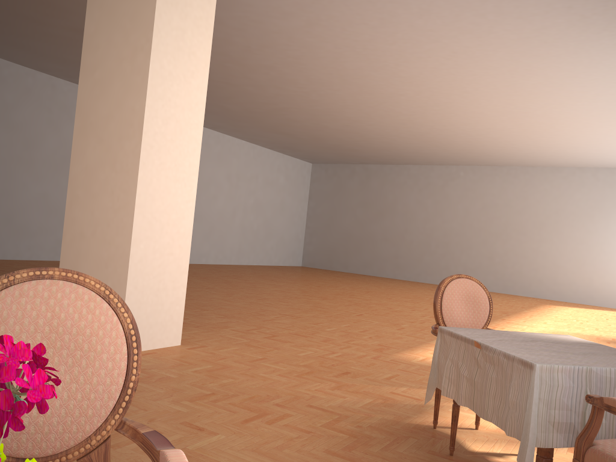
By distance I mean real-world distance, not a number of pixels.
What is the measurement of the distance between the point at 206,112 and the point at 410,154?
6.57 meters

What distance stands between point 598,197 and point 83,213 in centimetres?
1507

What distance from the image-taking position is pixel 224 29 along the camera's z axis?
7.84 metres

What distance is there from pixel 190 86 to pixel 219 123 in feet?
34.1

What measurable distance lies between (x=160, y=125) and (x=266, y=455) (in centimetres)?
283

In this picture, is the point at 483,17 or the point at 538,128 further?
the point at 538,128

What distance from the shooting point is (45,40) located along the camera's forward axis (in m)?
9.20

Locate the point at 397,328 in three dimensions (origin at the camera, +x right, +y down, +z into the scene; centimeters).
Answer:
(119, 120, 709)

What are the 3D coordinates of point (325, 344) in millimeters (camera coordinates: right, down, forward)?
(175, 1094, 5459)

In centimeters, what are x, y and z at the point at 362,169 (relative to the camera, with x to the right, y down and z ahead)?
(199, -249, 1952)

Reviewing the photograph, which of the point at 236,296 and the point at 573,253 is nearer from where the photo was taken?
the point at 236,296

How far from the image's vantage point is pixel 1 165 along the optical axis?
1077 centimetres

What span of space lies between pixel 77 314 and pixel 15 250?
37.8 ft

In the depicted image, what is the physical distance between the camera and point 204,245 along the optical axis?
52.4 ft

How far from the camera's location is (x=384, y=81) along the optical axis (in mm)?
9530

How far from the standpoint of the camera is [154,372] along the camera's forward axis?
3776mm

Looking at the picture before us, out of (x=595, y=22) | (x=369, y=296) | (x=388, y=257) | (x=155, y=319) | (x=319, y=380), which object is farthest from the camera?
(x=388, y=257)

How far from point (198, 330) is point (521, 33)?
551cm

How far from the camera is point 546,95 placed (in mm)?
9406

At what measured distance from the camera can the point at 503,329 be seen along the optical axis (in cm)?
809

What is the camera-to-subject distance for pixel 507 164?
16535 mm

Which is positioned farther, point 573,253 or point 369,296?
point 573,253

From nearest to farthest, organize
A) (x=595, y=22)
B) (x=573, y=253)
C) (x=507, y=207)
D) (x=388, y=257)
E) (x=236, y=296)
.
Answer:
(x=595, y=22)
(x=236, y=296)
(x=573, y=253)
(x=507, y=207)
(x=388, y=257)
